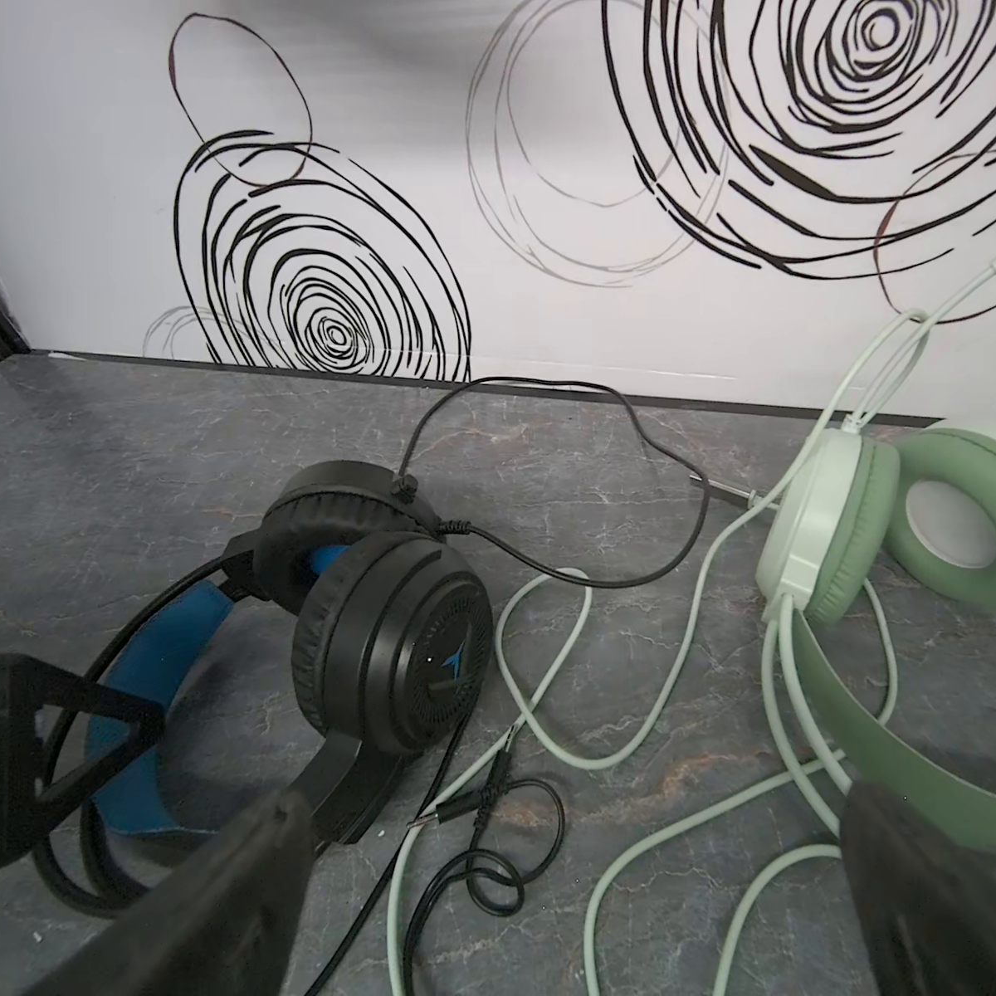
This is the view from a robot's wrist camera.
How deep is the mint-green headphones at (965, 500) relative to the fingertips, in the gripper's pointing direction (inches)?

About 7.9 inches

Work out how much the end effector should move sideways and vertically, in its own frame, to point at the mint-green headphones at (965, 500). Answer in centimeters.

Right by 21.3 centimeters, then down by 4.9 centimeters

